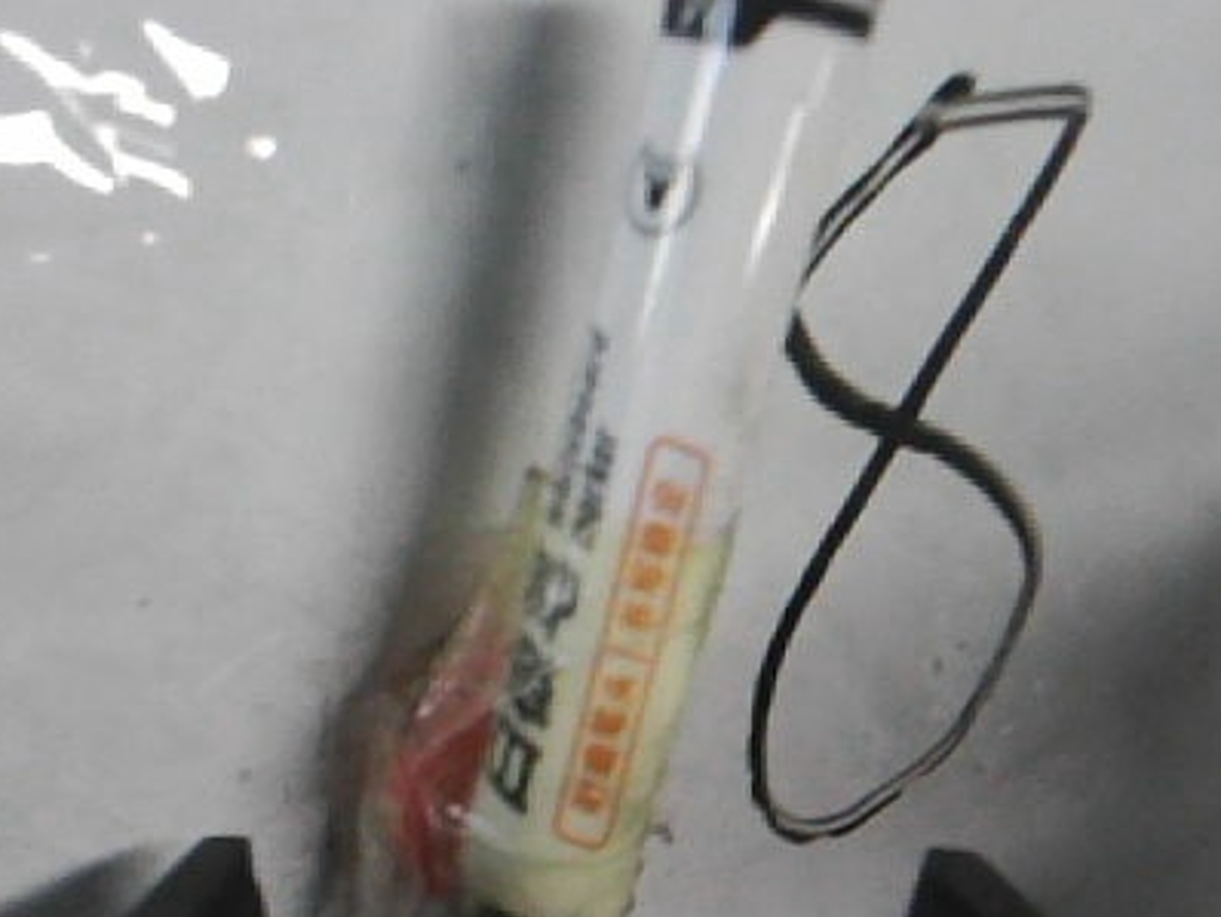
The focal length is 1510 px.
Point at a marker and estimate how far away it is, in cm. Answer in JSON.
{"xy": [768, 7], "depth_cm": 10.6}
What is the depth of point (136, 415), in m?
0.12
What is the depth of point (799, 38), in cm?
10.8
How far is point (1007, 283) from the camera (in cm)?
17.2
